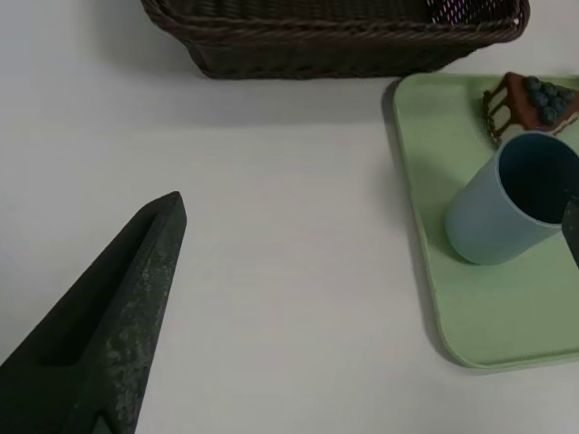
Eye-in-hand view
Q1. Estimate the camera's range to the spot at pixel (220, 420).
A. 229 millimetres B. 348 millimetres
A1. B

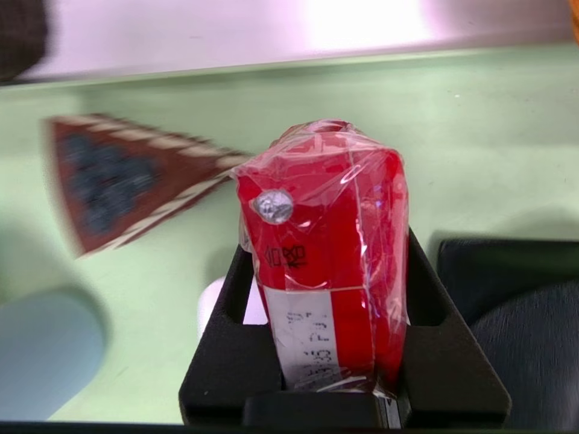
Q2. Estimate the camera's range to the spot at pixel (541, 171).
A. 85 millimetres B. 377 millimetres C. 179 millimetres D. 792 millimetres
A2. C

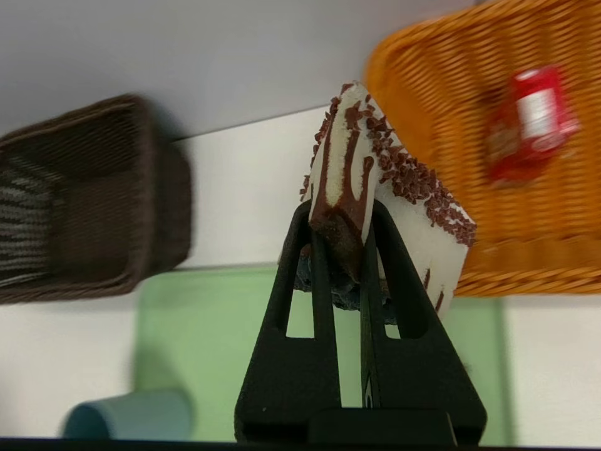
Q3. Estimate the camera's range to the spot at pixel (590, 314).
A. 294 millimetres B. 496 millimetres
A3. A

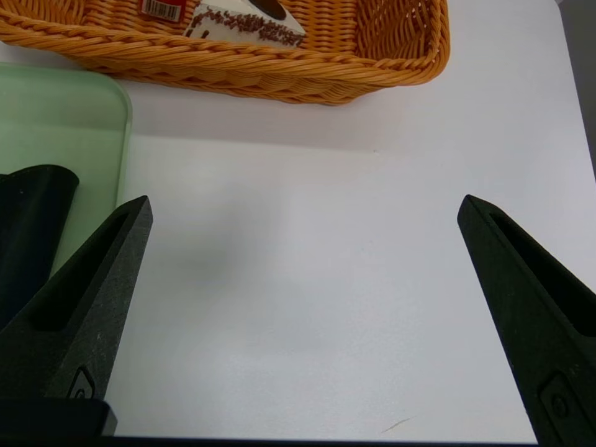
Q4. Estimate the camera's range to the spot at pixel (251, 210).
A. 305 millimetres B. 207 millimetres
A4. A

